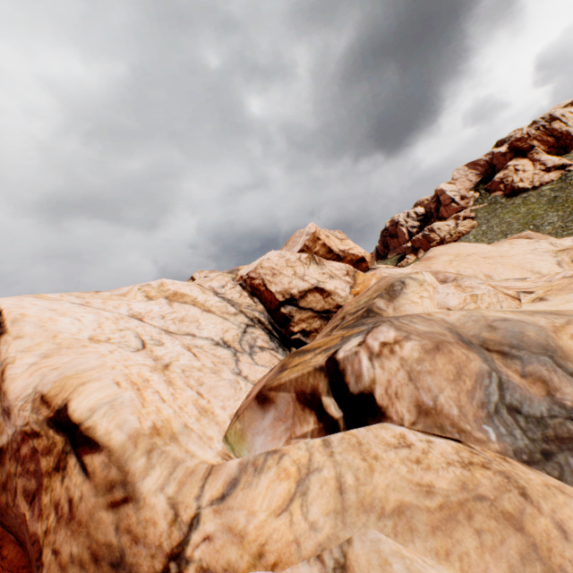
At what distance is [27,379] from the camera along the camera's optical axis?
307 inches

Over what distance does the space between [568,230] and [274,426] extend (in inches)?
2434

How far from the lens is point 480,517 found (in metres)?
5.13

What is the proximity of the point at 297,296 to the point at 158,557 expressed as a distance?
585 inches

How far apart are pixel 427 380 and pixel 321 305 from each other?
11728mm

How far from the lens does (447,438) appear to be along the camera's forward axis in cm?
674

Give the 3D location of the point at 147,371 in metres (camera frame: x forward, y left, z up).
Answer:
(9.70, 4.71, -2.86)

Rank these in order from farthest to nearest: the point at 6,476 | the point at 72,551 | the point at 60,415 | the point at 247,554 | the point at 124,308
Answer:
the point at 124,308, the point at 6,476, the point at 60,415, the point at 72,551, the point at 247,554

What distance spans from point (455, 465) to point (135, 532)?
6.37 metres

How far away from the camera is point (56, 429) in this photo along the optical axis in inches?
263

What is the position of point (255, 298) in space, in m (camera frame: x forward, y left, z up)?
(20.44, 2.20, -0.86)

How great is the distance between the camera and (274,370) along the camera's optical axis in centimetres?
994

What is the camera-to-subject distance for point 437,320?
29.7ft

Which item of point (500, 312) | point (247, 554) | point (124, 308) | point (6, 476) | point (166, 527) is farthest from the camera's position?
point (124, 308)

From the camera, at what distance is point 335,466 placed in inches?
232

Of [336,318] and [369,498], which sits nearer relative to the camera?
[369,498]

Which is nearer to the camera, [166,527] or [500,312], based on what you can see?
[166,527]

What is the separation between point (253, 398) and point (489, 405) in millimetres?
6128

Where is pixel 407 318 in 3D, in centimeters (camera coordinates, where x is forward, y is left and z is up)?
(876, -371, -97)

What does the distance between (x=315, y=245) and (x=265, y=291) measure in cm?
668

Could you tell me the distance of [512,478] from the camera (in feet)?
18.5

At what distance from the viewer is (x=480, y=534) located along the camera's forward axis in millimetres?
4953

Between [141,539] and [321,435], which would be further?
[321,435]
